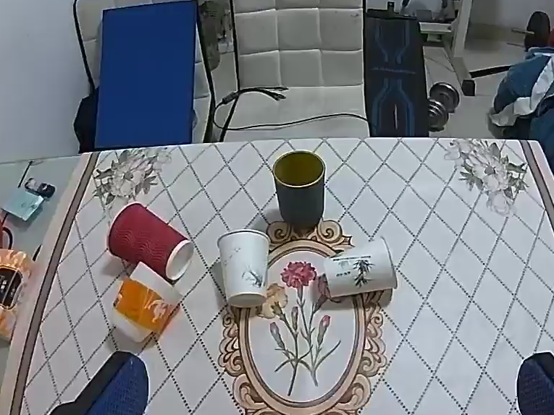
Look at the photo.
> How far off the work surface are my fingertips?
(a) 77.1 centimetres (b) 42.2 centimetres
(b) 42.2 centimetres
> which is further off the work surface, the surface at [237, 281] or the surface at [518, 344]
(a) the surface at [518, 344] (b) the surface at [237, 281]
(b) the surface at [237, 281]
